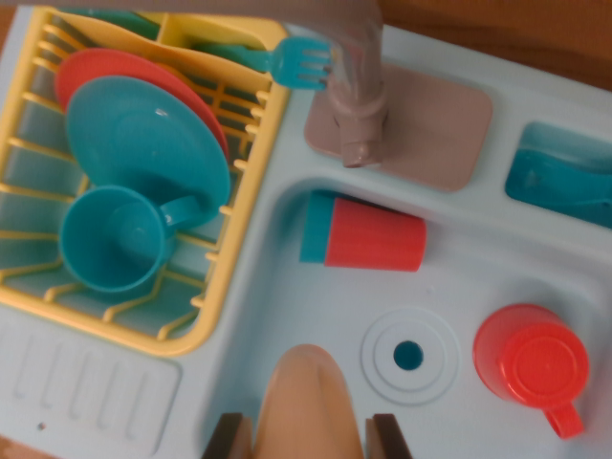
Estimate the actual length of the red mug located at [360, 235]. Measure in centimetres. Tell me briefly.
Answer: close to 5.4cm
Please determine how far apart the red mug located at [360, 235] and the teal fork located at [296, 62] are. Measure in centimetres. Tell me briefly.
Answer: About 10.1cm, straight-line.
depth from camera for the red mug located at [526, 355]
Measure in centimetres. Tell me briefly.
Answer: Somewhere near 30.7cm.
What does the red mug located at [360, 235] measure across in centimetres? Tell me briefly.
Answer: My estimate is 3.4cm.
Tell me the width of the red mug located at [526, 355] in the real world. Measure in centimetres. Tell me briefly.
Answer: 6.2cm wide.
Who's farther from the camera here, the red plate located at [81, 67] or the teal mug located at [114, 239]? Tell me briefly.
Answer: That's the teal mug.
